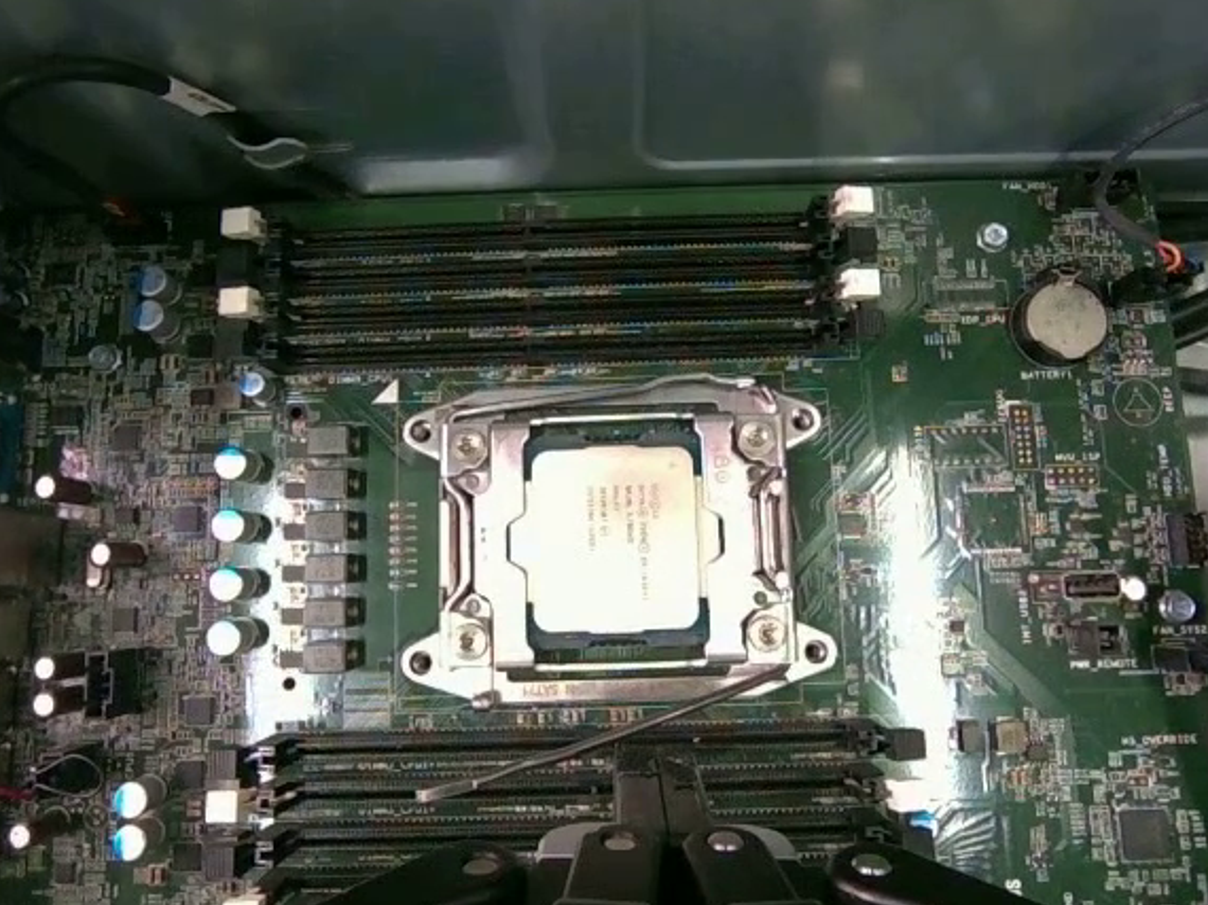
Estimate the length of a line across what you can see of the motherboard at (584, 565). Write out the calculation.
Real size ≈ 27.9 cm
Edge pixels: (56, 565), (1202, 565)
Apparent size = 1202 − 56 = 1146 px
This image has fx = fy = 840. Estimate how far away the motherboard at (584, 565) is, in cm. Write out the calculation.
Distance from the camera = focal length × real size ÷ apparent size = 840 × 27.9 ÷ 1146 = 20.5 cm
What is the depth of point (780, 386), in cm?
20.9
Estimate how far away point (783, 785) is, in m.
0.191
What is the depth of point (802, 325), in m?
0.209
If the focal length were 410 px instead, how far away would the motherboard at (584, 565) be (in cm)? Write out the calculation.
Distance from the camera = focal length × real size ÷ apparent size = 410 × 27.9 ÷ 1146 = 10.0 cm
